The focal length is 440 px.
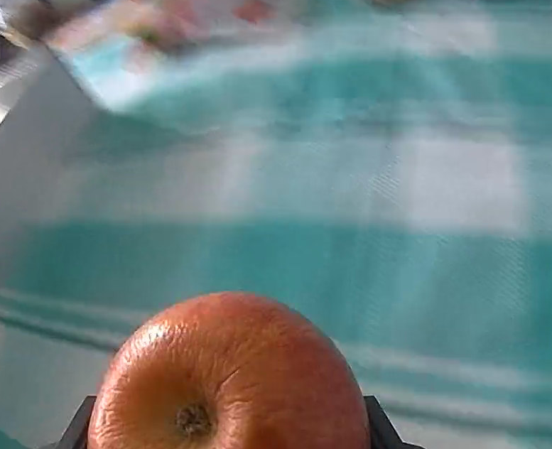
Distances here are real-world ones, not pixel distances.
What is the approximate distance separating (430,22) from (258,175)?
0.23 m

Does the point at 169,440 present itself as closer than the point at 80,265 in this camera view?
Yes

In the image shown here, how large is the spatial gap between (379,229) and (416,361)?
0.257 ft

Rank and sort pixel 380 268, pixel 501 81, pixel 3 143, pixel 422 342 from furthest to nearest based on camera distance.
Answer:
pixel 3 143 > pixel 501 81 > pixel 380 268 > pixel 422 342

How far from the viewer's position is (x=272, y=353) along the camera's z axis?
3.19 inches

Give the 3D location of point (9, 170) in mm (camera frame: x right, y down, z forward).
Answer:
(-246, -60, 355)

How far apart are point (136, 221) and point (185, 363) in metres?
0.25

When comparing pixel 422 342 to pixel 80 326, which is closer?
pixel 422 342

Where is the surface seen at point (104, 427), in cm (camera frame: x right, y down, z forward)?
(-3.4, 4.0, 7.5)

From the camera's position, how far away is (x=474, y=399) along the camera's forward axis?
6.37 inches

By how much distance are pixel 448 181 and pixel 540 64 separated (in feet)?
0.50

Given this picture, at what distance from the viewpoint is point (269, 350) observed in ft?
0.27

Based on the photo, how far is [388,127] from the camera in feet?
0.92

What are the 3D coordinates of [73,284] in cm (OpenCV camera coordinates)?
(-14.9, 4.2, 29.7)

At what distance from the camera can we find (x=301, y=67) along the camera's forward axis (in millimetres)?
369

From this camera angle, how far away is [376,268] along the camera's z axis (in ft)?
0.72

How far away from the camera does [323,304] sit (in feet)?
0.71

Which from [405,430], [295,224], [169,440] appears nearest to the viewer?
[169,440]

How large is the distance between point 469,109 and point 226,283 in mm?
197

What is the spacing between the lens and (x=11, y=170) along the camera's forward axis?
35.6cm

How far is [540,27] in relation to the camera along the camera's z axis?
306mm

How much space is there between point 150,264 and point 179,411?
0.698ft

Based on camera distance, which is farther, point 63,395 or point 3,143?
point 3,143
